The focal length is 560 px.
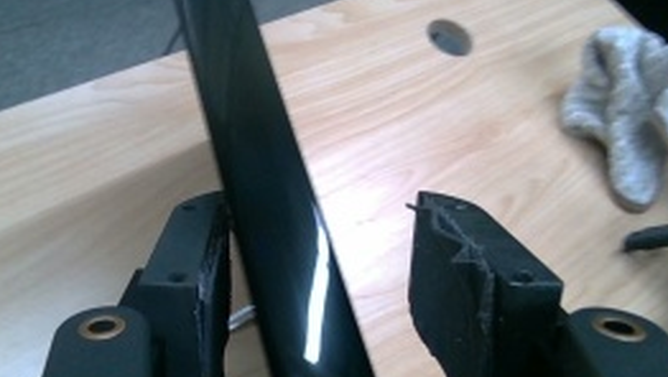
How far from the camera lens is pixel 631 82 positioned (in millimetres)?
516

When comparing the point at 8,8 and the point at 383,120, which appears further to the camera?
the point at 8,8

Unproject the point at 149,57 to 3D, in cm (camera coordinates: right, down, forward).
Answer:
(-42.6, -30.1, 125.2)

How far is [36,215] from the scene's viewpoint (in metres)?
0.347

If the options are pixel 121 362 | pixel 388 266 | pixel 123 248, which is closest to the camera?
pixel 121 362

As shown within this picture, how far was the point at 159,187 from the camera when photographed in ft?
1.271

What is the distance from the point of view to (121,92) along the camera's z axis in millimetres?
417

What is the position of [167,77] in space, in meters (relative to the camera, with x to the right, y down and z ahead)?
(-0.135, -0.089, 0.439)

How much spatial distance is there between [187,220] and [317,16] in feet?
1.531

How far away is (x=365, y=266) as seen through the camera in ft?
1.346

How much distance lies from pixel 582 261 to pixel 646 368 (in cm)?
45.0

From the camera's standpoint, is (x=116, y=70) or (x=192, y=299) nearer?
(x=192, y=299)

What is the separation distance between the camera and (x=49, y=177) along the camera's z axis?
36.3 cm

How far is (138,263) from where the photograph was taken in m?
0.354

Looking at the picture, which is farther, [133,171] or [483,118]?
[483,118]

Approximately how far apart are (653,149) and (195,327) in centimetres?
55.8

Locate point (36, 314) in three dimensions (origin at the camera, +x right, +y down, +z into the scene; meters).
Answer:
(-0.182, 0.077, 0.316)

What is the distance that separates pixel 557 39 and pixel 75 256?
0.532m

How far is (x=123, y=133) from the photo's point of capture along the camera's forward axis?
0.400 m

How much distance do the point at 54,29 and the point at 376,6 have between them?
943 mm

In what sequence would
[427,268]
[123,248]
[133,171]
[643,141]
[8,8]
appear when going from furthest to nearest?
[8,8]
[643,141]
[133,171]
[123,248]
[427,268]

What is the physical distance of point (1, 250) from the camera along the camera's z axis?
12.90 inches

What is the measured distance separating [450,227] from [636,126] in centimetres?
49.9
